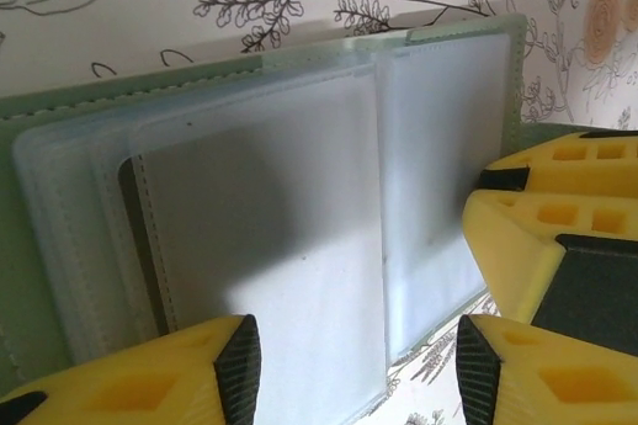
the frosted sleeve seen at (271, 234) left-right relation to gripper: left
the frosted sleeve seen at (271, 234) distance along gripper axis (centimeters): 1.7
